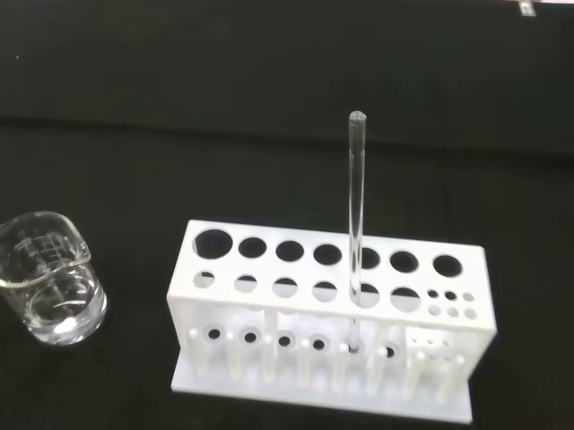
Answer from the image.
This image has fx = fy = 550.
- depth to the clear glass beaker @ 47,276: 15.4 inches
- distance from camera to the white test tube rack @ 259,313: 18.2 inches
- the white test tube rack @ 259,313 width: 5.2 inches
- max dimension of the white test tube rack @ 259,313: 8.9 inches
